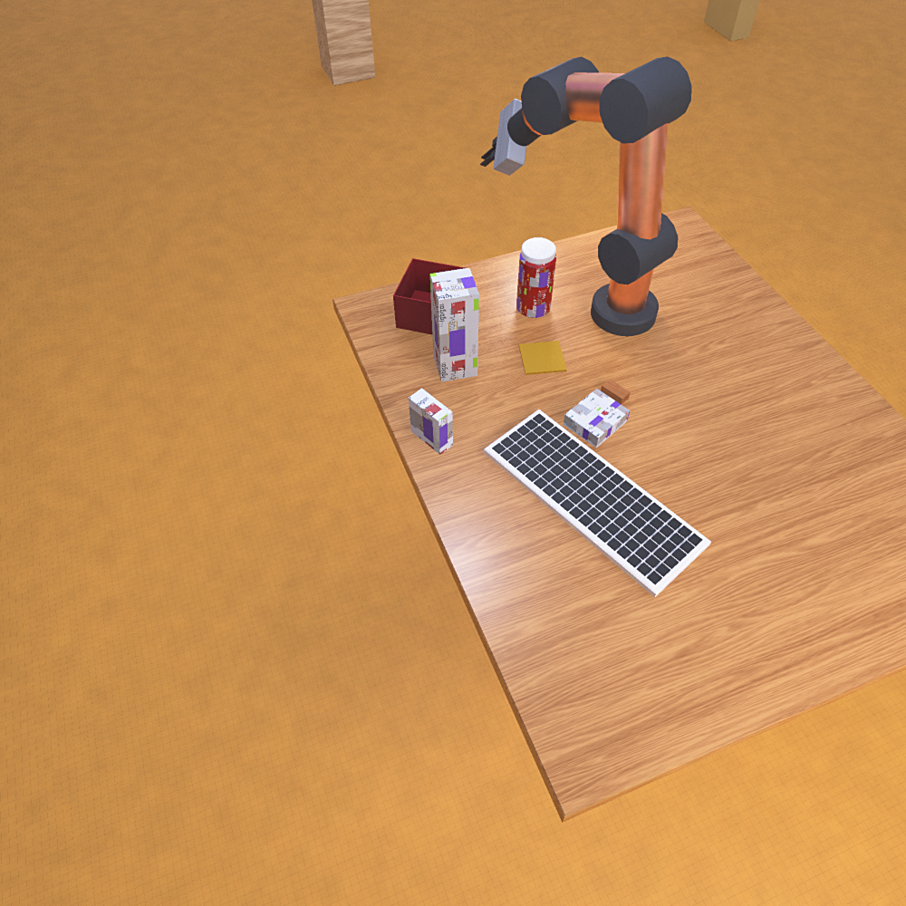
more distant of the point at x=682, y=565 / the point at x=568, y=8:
The point at x=568, y=8
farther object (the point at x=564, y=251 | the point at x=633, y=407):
The point at x=564, y=251
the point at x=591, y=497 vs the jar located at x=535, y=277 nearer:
The point at x=591, y=497
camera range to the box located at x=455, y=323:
1.26 meters
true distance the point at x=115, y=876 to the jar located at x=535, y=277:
1.36 meters
